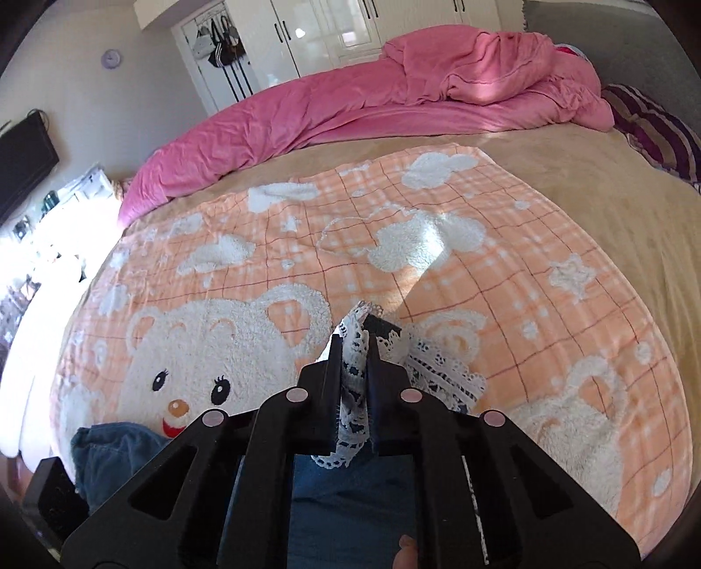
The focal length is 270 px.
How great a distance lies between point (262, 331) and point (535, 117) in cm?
75.2

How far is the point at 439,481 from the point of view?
0.045m

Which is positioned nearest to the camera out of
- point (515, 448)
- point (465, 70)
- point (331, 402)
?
point (515, 448)

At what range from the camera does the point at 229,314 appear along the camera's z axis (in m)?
0.316

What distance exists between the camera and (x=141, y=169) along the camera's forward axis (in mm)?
751

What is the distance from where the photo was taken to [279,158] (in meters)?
0.673

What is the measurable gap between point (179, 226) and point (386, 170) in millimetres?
487

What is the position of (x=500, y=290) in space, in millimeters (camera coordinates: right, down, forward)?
(145, 11, 232)

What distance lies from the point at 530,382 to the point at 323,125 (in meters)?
0.696

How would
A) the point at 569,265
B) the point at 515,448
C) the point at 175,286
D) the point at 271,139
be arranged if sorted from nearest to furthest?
the point at 515,448
the point at 569,265
the point at 175,286
the point at 271,139

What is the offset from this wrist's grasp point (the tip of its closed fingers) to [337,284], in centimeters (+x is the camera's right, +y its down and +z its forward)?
(-1.5, -3.0, 17.1)

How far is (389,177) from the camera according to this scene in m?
0.423

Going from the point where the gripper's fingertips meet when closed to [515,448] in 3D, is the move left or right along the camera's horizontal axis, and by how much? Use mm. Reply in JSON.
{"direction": "right", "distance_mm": 44}

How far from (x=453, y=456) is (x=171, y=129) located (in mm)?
3170

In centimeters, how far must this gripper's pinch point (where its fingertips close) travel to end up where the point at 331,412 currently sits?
5.4

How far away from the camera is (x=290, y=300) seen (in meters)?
0.302

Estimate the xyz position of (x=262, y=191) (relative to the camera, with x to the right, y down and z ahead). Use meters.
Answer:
(-0.163, -0.163, 0.467)

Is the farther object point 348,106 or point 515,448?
point 348,106

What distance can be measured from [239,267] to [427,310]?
0.882 feet

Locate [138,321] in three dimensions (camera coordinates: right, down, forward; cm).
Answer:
(-36.7, 7.3, 35.9)

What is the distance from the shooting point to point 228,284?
1.165 ft

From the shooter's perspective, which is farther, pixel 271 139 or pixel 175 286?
pixel 271 139

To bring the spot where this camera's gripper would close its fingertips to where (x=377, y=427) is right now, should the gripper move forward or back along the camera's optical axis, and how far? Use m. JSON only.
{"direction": "back", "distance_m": 0.060}

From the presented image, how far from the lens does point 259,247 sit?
386mm

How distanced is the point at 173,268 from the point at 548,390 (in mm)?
575

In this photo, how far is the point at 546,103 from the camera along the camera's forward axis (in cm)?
44.1

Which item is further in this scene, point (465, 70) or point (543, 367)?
point (465, 70)
